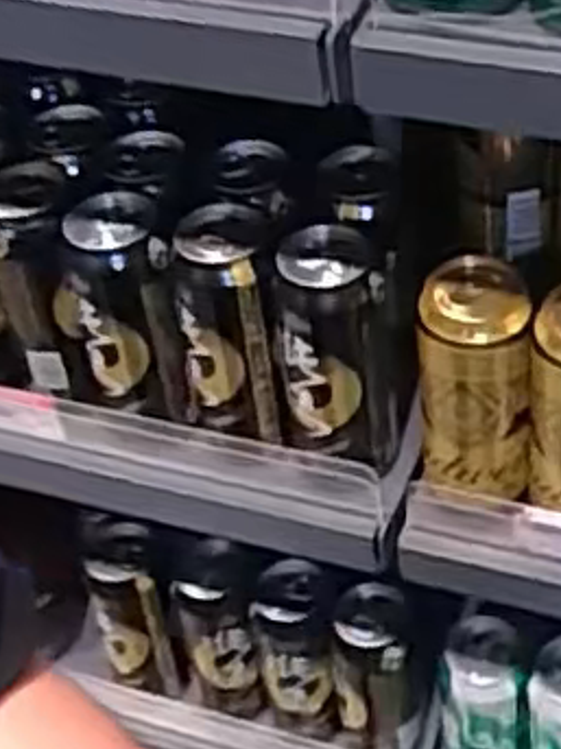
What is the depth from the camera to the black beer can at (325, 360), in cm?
75.7
